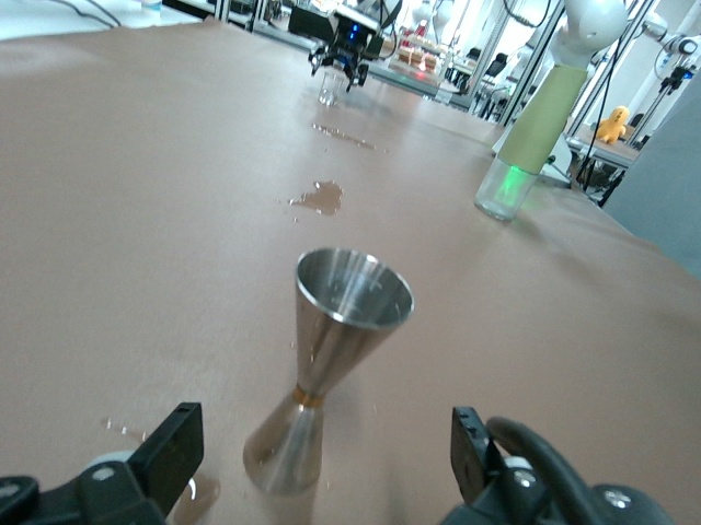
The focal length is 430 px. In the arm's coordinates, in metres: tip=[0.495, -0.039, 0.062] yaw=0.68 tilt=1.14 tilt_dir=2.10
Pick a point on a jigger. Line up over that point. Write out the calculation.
Jigger: pixel (326, 369)
Going straight down, the gripper lands at: (287, 520)
Error right in the image ≈ -0.005 m (as if seen from straight overhead; perspective puts the point's pixel right of the landing spot)
Error up in the image ≈ 0.017 m
Image right, in the arm's axes = (cos(yaw), sin(yaw)) = (cos(0.68), sin(0.68)) = (0.778, 0.629)
Image up, in the arm's axes = (-sin(yaw), cos(yaw)) = (-0.629, 0.778)
Move = error right × image right + error up × image up = -0.005 × (0.778, 0.629) + 0.017 × (-0.629, 0.778) = (-0.015, 0.010) m
New position = tip + move = (0.495, -0.039) + (-0.015, 0.010) = (0.480, -0.029) m
Distance to move = √((-0.015)² + 0.010²) = 0.018 m
Lined up before the move (within 0.02 m)? 0.018 < 0.02, so yes
